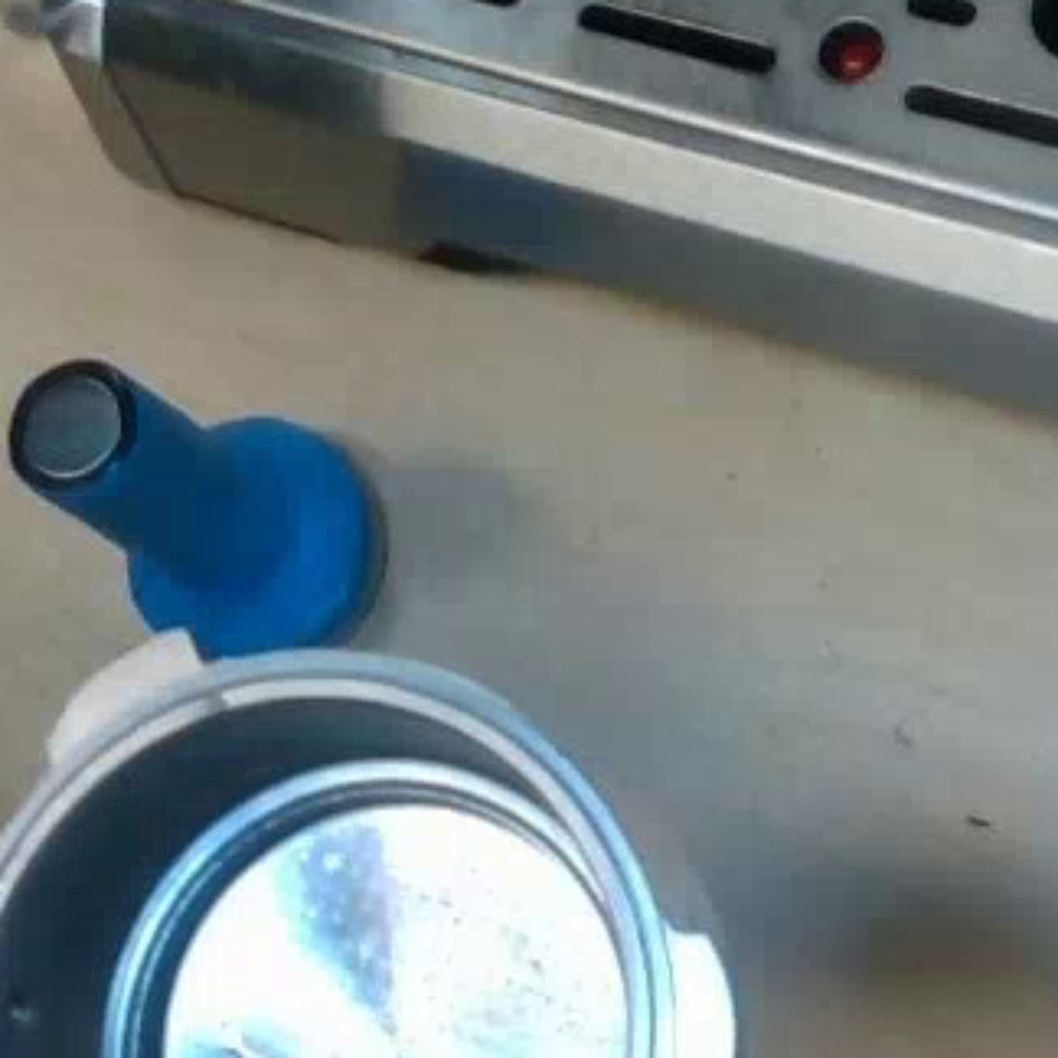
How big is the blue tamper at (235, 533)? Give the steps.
True span ≈ 7.2 cm
Opposite edges: (14, 464), (375, 578)
Span in the image = √((375 − 14)² + (578 − 464)²) = 379 px
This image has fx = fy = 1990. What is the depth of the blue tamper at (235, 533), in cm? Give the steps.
Depth = focal length × true span / span in the image = 1990 × 7.2 / 379 = 37.8 cm
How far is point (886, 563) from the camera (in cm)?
37.1
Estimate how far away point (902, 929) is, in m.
0.356
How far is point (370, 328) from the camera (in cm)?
40.7
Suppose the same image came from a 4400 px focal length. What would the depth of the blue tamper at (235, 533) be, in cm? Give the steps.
Depth = focal length × true span / span in the image = 4400 × 7.2 / 379 = 83.6 cm
